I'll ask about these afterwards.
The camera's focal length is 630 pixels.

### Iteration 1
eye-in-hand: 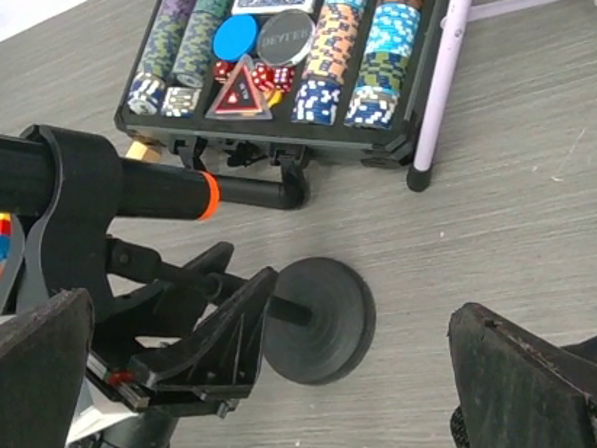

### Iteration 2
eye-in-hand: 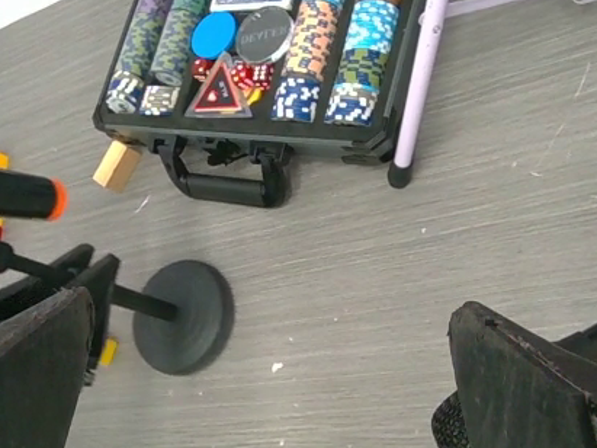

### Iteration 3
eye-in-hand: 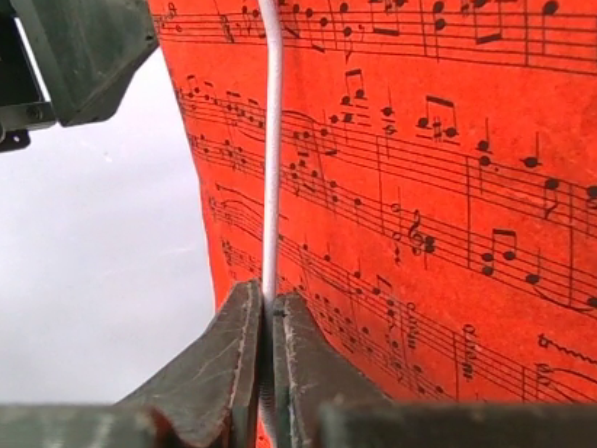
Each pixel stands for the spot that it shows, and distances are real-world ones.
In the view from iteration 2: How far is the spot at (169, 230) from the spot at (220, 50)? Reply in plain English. Measured point to point, the spot at (169, 230) and the spot at (220, 50) are 18.7 cm apart.

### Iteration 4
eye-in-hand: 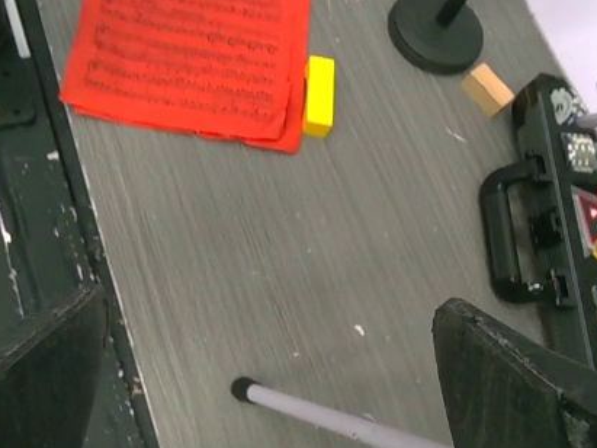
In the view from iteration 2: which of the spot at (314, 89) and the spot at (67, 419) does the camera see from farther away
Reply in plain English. From the camera's viewpoint, the farther of the spot at (314, 89) and the spot at (67, 419) is the spot at (314, 89).
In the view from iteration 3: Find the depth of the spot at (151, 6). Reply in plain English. The depth at the spot at (151, 6) is 17.6 cm.
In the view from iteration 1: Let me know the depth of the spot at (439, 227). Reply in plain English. The estimated depth of the spot at (439, 227) from the camera is 51.8 cm.
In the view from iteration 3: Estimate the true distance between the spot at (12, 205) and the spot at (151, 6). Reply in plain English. distance from the spot at (12, 205) to the spot at (151, 6) is roughly 53.4 cm
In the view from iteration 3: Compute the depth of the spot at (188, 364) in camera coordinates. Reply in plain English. Seen from the camera, the spot at (188, 364) lies at a depth of 9.6 cm.
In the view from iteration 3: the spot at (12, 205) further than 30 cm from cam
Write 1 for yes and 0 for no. 1
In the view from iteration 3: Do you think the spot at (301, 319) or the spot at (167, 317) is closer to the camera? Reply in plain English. Of the spot at (301, 319) and the spot at (167, 317), the one in front from the camera's view is the spot at (301, 319).
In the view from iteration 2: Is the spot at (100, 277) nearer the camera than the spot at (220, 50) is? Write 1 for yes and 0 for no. 1
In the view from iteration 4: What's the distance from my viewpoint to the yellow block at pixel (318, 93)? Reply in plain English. The yellow block at pixel (318, 93) is at a depth of 60.5 cm.
